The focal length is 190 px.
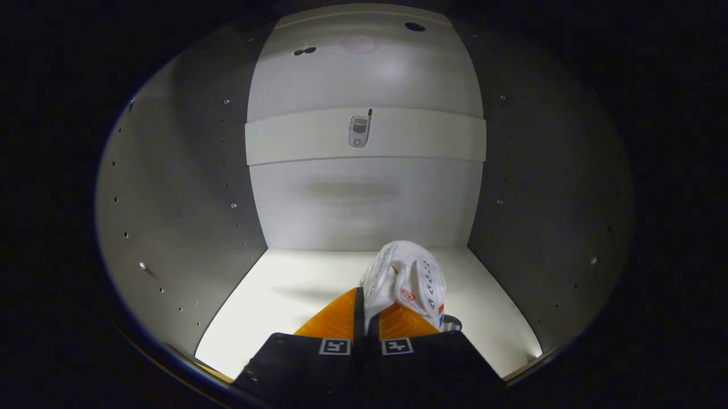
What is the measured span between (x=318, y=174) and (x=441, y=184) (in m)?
0.155

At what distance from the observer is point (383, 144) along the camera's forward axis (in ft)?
0.672

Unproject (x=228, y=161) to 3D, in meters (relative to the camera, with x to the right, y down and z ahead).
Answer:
(-0.170, -0.071, 0.173)

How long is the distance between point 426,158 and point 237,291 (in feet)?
0.986

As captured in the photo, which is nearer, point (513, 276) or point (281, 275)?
point (513, 276)

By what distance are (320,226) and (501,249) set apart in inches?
9.43

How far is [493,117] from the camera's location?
164mm

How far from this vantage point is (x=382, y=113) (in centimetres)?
18.9

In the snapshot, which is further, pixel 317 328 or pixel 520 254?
pixel 520 254

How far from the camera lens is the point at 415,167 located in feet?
0.709

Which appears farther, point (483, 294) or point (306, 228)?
point (306, 228)

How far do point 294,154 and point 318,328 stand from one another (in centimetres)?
20.9

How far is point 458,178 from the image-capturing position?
22.1cm

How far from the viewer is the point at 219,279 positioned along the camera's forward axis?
14.5cm

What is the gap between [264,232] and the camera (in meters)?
0.256

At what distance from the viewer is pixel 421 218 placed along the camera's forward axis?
246 millimetres

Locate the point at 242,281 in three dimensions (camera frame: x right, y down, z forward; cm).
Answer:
(-16.4, 10.4, 18.6)
